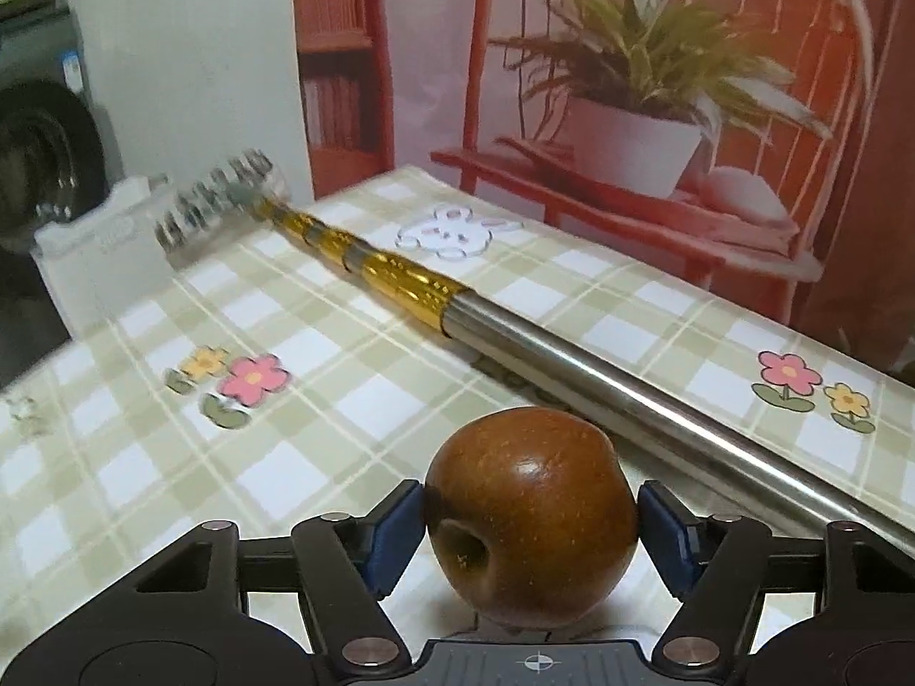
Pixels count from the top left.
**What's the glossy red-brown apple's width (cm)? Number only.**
5.0

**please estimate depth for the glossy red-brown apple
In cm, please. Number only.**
11.6

